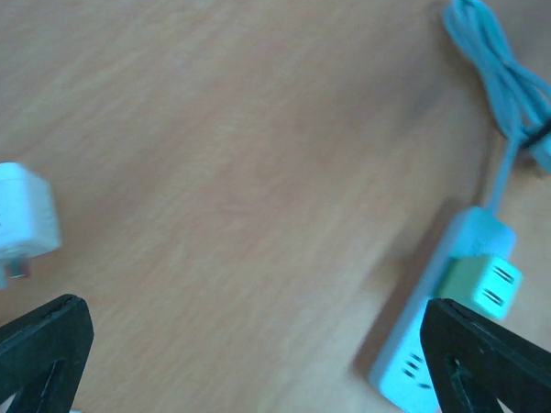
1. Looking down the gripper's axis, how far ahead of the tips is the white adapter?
That'd be 0.125m.
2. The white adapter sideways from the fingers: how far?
Roughly 0.164m to the left.
